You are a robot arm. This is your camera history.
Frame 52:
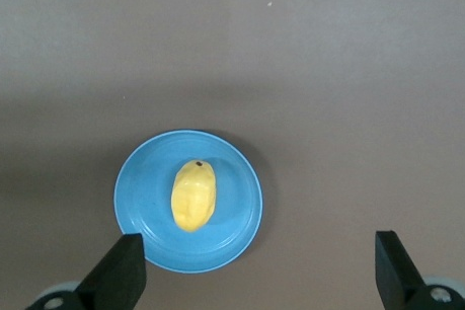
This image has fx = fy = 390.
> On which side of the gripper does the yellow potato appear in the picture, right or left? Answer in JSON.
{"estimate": "left"}
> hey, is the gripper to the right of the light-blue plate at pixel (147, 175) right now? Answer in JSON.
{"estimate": true}
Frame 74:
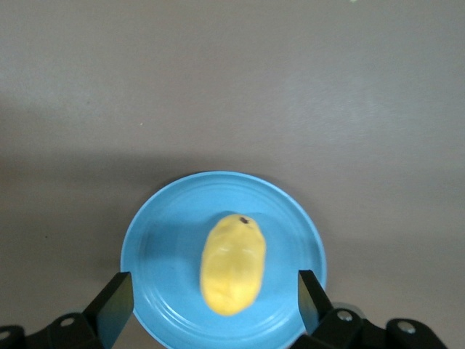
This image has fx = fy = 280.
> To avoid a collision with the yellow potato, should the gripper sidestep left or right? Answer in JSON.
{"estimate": "left"}
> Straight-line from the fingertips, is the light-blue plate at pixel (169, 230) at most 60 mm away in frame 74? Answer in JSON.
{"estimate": false}
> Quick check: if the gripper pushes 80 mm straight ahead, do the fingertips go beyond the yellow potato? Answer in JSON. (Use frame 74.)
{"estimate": true}
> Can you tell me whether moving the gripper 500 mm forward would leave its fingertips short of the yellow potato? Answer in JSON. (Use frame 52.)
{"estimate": false}
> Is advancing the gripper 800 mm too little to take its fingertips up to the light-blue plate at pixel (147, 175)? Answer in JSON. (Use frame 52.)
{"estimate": false}
